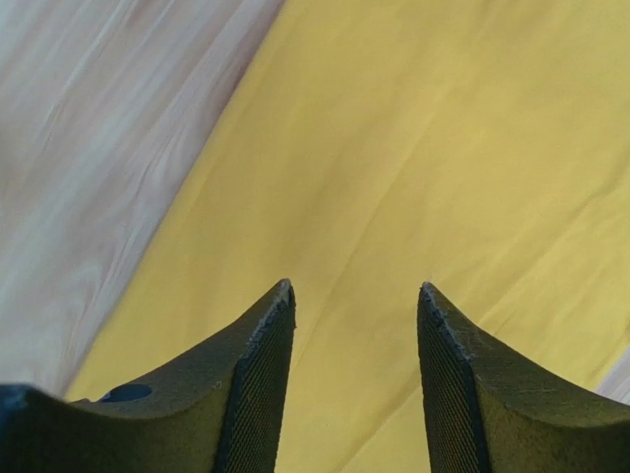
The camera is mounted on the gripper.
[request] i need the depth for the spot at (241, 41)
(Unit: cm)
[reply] 31.2 centimeters.
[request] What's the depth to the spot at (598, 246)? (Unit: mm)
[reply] 345 millimeters.
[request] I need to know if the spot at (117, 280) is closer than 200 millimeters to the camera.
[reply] Nope.
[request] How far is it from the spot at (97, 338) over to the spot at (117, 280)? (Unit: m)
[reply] 0.041 meters.
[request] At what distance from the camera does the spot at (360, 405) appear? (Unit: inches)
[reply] 14.4 inches.
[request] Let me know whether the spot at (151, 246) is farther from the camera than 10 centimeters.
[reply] Yep.
